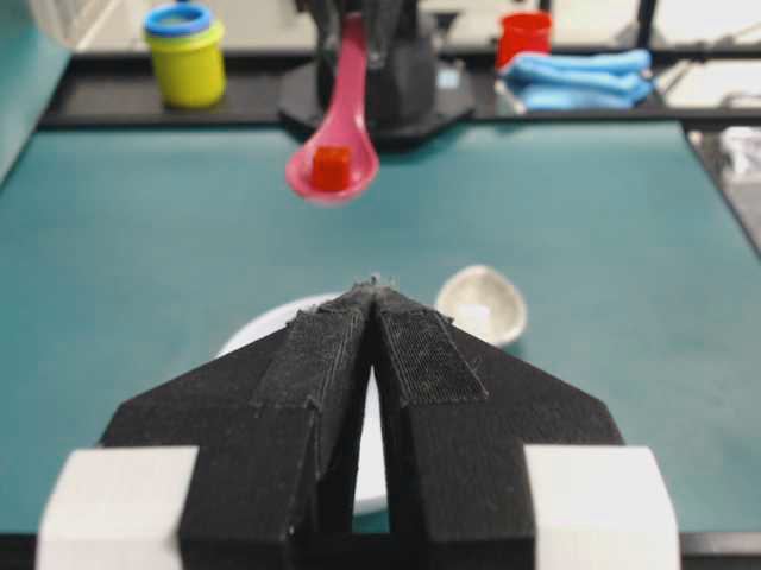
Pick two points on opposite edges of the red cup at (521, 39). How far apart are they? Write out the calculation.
Actual span: about 5.7 cm
Endpoints: (501, 39), (549, 39)
Apparent span = 549 - 501 = 48 px
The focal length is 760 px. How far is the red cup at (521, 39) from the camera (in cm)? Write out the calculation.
Distance from the camera = focal length * actual span / apparent span = 760 * 5.7 / 48 = 90.2 cm
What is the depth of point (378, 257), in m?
0.611
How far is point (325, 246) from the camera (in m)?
0.625
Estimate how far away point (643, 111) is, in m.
0.802
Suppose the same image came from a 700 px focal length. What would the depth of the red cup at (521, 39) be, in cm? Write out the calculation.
Distance from the camera = focal length * actual span / apparent span = 700 * 5.7 / 48 = 83.1 cm
